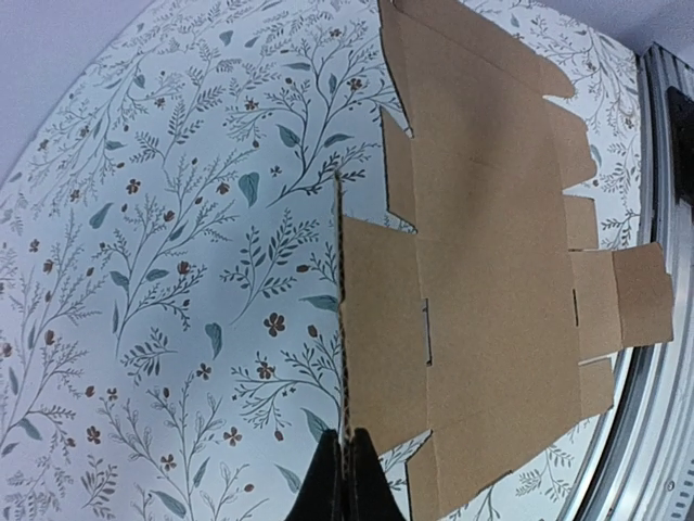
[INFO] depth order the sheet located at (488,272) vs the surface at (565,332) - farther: The surface at (565,332).
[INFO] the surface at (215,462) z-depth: 9.5 inches.
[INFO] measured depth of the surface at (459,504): 6.0 inches.
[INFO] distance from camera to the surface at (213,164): 12.7 inches.
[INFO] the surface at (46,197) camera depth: 12.7 inches.
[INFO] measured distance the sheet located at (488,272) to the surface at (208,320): 8.2 inches.
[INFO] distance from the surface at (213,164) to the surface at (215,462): 10.1 inches.
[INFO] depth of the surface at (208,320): 10.9 inches.
